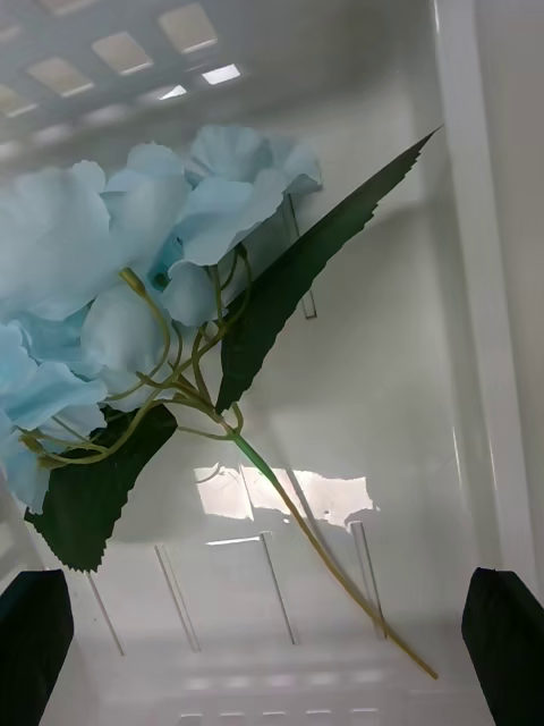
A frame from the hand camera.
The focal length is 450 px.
Camera-wise, the surface at [445, 459] or the surface at [274, 629], which is closer? Return JSON.
Answer: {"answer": "surface at [445, 459]"}
Let me know the depth of the surface at [150, 104]. (in meters) Return JSON.
Answer: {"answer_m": 0.176}
Compute the depth of the surface at [417, 613] in camera coordinates. (in meters) Return JSON.
Answer: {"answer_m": 0.225}
Not the pixel distance, the real one: how far is the surface at [445, 459] from the surface at [150, 104]? (in meters) Return JSON.
Answer: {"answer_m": 0.196}
the camera and the surface at [223, 575] less than 0.15 m apart? Return JSON.
Answer: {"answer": false}
I want to know how far the surface at [251, 563] is from the camera. (in meters) Return JSON.
Answer: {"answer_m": 0.232}
distance from camera to the surface at [51, 184]? (in meters) Return JSON.
Answer: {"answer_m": 0.113}
